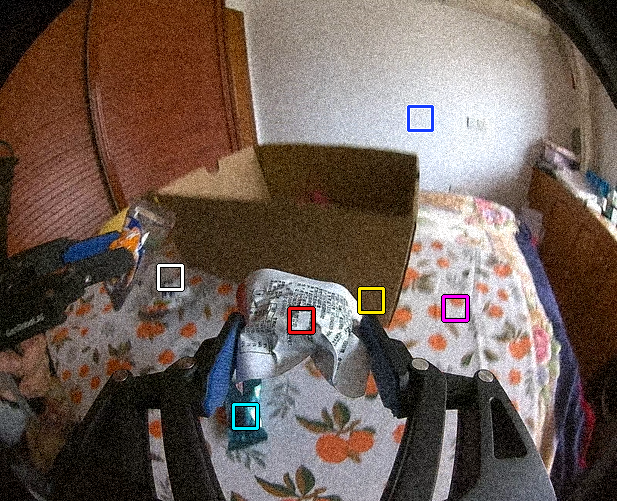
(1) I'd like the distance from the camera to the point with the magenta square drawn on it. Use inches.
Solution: 9.0
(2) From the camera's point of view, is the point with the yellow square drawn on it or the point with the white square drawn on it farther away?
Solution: point with the white square drawn on it
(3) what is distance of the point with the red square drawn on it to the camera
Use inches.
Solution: 3.8
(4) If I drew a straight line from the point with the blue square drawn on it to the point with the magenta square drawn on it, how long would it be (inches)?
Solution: 71.2
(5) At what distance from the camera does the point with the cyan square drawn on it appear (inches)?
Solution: 5.8
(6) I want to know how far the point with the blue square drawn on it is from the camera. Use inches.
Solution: 56.9
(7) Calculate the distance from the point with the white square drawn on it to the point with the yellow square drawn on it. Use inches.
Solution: 11.1
